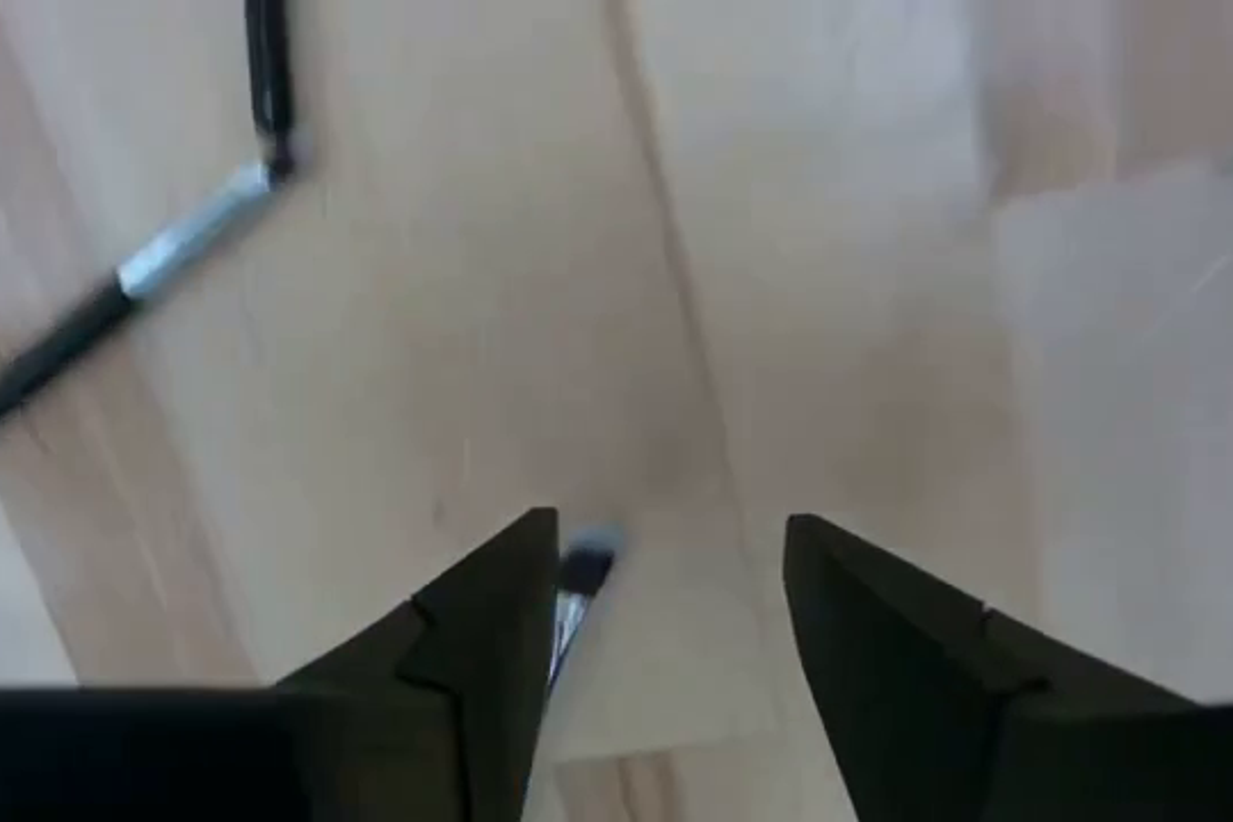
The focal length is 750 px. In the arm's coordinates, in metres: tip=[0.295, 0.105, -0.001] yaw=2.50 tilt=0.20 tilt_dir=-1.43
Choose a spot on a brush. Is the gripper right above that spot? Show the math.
Brush: pixel (592, 549)
Going straight down, the gripper lands at: (681, 517)
Error right in the image ≈ -0.014 m
Error up in the image ≈ -0.007 m
Image right, in the arm's axes = (cos(yaw), sin(yaw)) = (cos(2.50), sin(2.50)) = (-0.801, 0.598)
Image up, in the arm's axes = (-sin(yaw), cos(yaw)) = (-0.598, -0.801)
Move = error right × image right + error up × image up = -0.014 × (-0.801, 0.598) + (-0.007) × (-0.598, -0.801) = (0.015, -0.003) m
Target = tip + move = (0.295, 0.105) + (0.015, -0.003) = (0.310, 0.102) m
Distance to move = √(0.015² + (-0.003)²) = 0.015 m
Lined up (within 0.02 m)? 0.015 < 0.02, so yes
